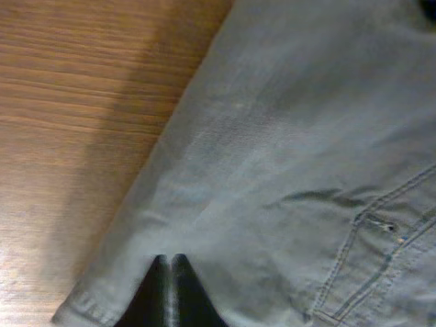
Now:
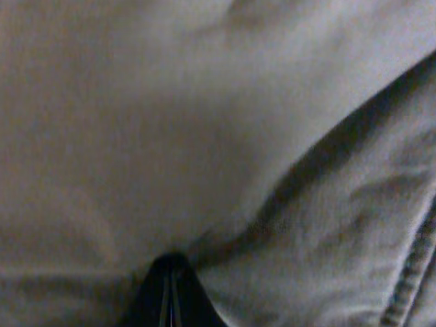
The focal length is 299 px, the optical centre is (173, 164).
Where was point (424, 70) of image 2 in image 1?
out of view
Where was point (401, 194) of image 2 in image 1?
out of view
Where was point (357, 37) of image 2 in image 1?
out of view
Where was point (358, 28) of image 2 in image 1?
out of view
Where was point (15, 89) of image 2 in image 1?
out of view
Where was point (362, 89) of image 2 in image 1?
out of view
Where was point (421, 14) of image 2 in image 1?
out of view
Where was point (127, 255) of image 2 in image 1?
out of view
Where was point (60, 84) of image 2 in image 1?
out of view
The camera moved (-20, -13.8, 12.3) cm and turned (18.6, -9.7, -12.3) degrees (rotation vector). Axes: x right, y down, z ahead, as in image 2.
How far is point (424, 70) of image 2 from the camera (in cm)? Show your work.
Match in image 1: out of view, so can't triangulate
Depth ≈ 9.5 cm
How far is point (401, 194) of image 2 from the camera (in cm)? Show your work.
Match in image 1: out of view, so can't triangulate
Depth ≈ 9.8 cm
